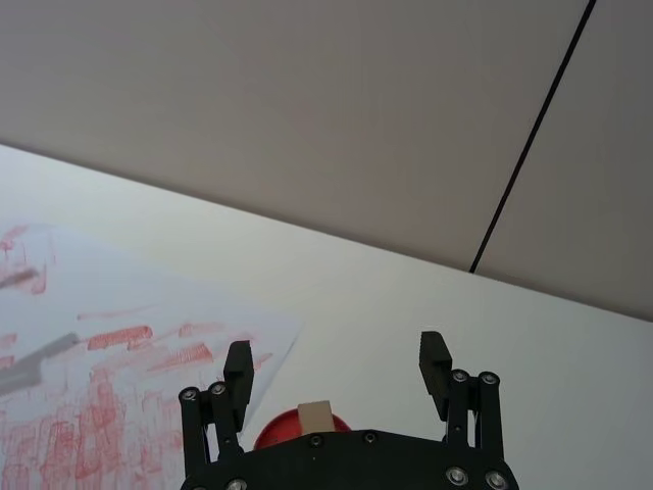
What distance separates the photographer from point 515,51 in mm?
273

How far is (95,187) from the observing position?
432 millimetres

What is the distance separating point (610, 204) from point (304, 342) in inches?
10.18

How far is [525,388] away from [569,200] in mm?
150

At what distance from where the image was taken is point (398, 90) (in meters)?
0.317

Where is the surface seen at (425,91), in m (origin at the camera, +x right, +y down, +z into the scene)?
(0.077, -0.119, 0.309)

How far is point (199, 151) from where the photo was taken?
1.391 ft

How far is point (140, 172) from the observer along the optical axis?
0.471m

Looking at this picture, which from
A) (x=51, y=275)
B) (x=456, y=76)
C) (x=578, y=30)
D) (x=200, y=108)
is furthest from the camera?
(x=200, y=108)

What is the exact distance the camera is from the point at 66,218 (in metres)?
0.388

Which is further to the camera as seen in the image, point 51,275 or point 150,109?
point 150,109

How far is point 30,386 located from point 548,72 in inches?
16.22

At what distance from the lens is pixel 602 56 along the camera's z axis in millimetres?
258

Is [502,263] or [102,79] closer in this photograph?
[502,263]

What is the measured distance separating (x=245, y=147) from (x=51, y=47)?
23.4cm

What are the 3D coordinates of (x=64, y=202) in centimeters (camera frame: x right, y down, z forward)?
(-26.7, -4.4, 40.6)

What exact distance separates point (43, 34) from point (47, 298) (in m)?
0.283

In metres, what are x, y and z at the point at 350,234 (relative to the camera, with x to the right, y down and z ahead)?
(0.025, -0.011, 0.414)

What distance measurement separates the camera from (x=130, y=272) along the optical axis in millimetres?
347

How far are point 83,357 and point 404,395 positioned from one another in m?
0.232

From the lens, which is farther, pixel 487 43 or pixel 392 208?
pixel 392 208

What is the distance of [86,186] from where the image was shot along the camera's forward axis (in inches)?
16.97

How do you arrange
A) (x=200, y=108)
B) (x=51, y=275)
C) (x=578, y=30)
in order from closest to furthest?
(x=578, y=30) < (x=51, y=275) < (x=200, y=108)
